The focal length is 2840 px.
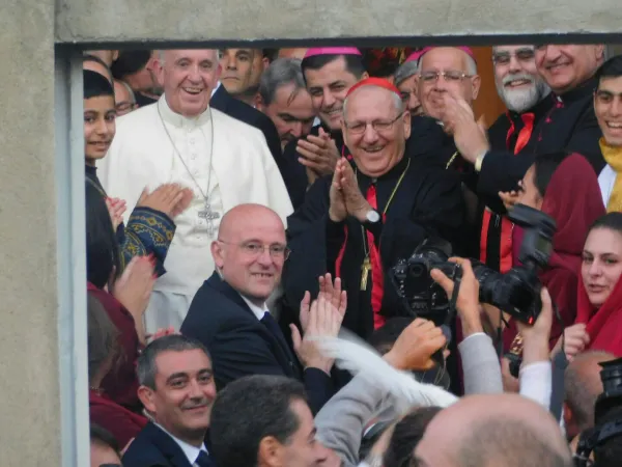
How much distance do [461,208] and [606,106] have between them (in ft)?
3.46

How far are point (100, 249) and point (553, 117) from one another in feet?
8.27

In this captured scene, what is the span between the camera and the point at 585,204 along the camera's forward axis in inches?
429

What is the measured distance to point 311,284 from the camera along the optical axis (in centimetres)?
1190

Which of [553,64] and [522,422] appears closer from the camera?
[522,422]

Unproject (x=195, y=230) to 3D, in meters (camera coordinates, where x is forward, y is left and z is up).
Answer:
(12.45, 0.51, 0.01)

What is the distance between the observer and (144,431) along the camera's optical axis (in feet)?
31.0

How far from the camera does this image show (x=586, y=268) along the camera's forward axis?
10.4 m

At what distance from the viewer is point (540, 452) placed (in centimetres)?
446

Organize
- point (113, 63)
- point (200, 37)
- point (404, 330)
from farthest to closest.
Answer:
point (113, 63)
point (404, 330)
point (200, 37)

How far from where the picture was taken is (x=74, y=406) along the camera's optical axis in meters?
6.79

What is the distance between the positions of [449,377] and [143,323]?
7.17ft

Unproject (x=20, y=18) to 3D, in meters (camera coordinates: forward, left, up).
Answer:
(6.61, 0.68, 0.50)

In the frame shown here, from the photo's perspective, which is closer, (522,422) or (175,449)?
(522,422)

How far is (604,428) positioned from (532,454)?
4.05 ft

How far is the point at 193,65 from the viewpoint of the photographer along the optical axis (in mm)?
12602

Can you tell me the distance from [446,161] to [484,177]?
0.82 metres

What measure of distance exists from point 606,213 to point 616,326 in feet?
3.52

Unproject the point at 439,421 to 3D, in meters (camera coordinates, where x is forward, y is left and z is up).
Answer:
(4.75, -0.21, -0.31)

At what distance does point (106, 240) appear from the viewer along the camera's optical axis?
423 inches

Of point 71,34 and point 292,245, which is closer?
point 71,34

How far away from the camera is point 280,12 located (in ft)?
21.9

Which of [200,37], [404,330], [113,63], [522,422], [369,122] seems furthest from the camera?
[113,63]
